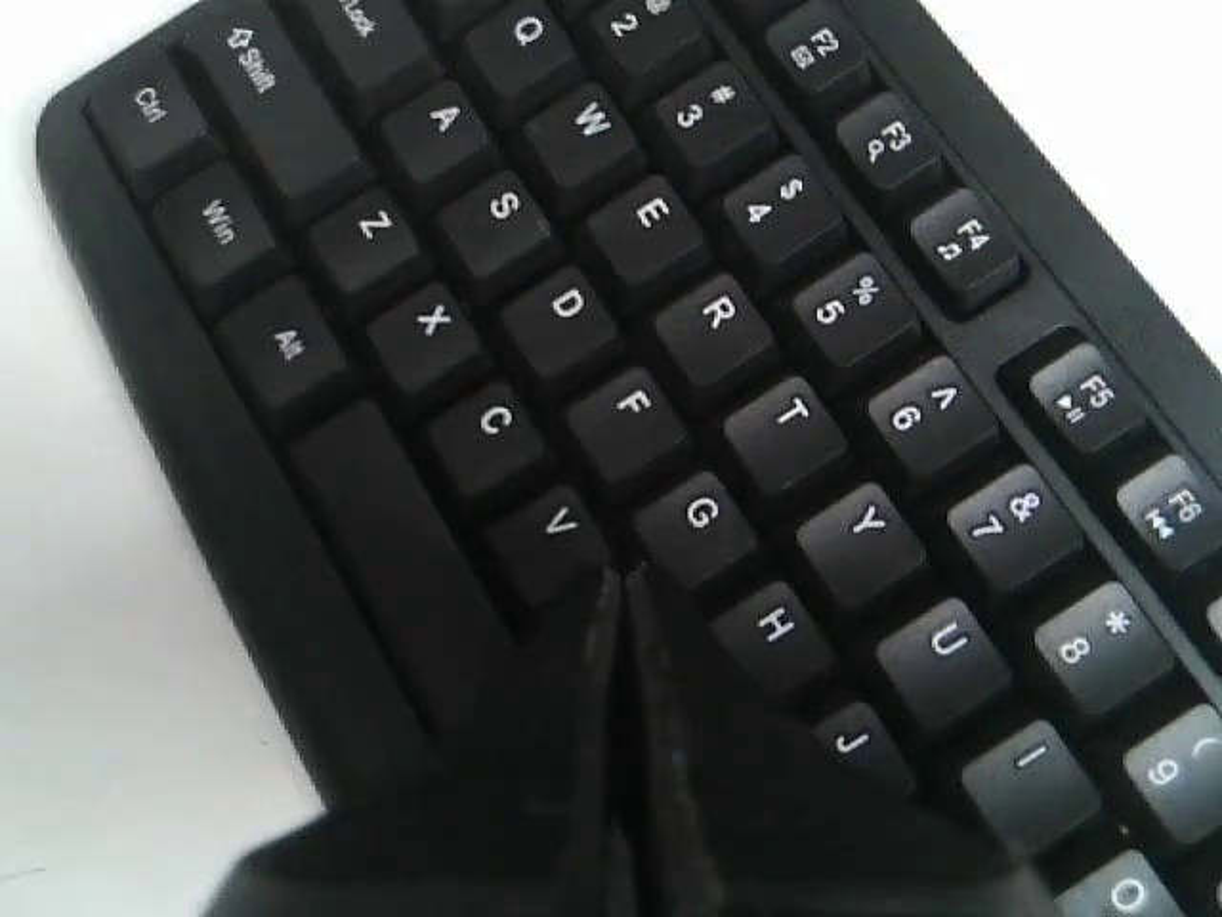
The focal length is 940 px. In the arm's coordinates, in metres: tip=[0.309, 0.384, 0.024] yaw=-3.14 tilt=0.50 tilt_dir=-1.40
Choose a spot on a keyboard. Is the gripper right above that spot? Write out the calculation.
Keyboard: at (489, 300)
Going straight down, the gripper lands at: (627, 670)
Gap right in the picture ≈ -0.023 m
Gap up in the picture ≈ 0.055 m
Picture right, in the arm's axes = (cos(yaw), sin(yaw)) = (cos(-3.14), sin(-3.14)) = (-1.000, -0.002)
Picture up, in the arm's axes = (-sin(yaw), cos(yaw)) = (0.002, -1.000)
Move = gap right · picture right + gap up · picture up = -0.023 · (-1.000, -0.002) + 0.055 · (0.002, -1.000) = (0.023, -0.055) m
Goal = tip + move = (0.309, 0.384) + (0.023, -0.055) = (0.332, 0.329) m
Distance to move = √(0.023² + (-0.055)²) = 0.060 m
Lined up (within 0.02 m)? 0.060 ≥ 0.02, so no
